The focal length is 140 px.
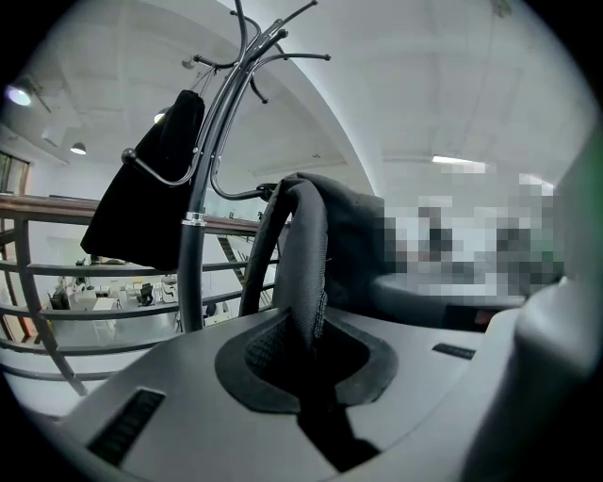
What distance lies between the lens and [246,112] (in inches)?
97.15

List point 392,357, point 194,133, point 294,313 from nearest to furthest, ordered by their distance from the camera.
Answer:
point 392,357 < point 294,313 < point 194,133

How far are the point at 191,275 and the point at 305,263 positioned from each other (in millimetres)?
226

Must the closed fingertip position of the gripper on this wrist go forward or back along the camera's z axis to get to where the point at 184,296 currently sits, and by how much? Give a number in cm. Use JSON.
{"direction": "forward", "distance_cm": 9.3}

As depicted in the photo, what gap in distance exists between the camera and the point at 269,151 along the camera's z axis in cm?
404.5

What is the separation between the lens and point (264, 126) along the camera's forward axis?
9.729 feet

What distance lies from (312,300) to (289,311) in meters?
0.017

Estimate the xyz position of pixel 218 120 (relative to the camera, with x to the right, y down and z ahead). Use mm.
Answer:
(-150, -220, 196)

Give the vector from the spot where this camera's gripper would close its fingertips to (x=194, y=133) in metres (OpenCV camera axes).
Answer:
(-0.189, -0.236, 0.069)

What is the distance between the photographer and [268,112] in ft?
8.160

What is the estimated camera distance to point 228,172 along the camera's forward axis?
4.719 meters

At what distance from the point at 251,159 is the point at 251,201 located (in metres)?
1.847

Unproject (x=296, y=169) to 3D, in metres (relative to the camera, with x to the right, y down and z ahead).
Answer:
(-0.120, -2.523, 4.931)

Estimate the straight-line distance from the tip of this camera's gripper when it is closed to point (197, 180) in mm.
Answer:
256

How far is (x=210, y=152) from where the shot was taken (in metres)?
0.207

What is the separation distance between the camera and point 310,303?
90mm

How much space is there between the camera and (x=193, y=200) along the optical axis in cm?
20.7

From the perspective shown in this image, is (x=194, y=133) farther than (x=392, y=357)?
Yes

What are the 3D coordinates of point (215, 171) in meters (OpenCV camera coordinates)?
(-0.151, -0.120, 0.221)

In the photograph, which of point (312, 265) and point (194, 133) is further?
point (194, 133)

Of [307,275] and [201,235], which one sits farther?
[201,235]

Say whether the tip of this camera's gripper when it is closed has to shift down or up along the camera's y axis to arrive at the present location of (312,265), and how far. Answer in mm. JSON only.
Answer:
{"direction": "up", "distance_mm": 34}

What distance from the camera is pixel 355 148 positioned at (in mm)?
1626

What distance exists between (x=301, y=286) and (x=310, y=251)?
0.025 meters

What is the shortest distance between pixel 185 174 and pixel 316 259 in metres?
0.248

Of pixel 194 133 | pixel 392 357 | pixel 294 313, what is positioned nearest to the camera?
pixel 392 357
